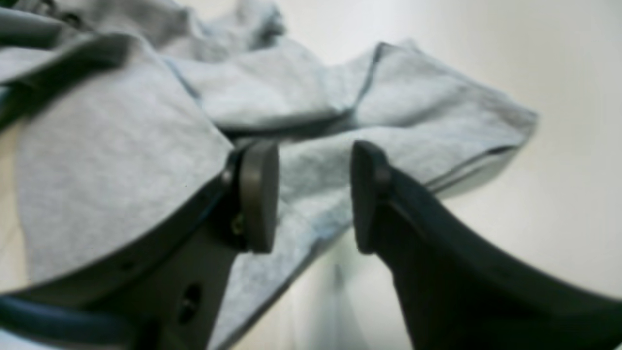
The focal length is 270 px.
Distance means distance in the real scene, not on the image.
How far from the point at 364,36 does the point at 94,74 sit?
0.240 m

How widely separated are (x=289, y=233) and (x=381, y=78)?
0.137m

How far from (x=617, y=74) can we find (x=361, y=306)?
10.60 inches

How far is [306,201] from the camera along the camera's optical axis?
0.170 m

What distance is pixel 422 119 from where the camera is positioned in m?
0.198

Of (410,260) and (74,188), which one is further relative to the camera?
(74,188)

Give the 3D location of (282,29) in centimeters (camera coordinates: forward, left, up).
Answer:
(26.2, 2.9, 14.4)

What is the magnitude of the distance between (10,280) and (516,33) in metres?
0.437

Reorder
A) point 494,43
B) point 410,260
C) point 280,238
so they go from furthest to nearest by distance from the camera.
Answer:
point 494,43 > point 280,238 > point 410,260

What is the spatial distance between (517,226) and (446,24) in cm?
19.2

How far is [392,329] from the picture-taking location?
0.147m

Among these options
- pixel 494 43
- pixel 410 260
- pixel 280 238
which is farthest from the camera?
pixel 494 43

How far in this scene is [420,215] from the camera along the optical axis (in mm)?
70

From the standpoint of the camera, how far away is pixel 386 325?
14.8cm

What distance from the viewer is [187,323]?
0.223 feet

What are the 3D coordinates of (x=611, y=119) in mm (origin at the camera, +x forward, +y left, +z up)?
(190, -218, 41)

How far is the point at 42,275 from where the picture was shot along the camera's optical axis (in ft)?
0.566

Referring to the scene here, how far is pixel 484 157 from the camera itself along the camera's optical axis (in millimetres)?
183

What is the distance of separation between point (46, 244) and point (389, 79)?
273 mm

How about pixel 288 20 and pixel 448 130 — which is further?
pixel 288 20

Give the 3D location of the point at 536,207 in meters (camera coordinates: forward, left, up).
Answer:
(0.168, -0.143, -0.021)

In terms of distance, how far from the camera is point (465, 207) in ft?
0.565
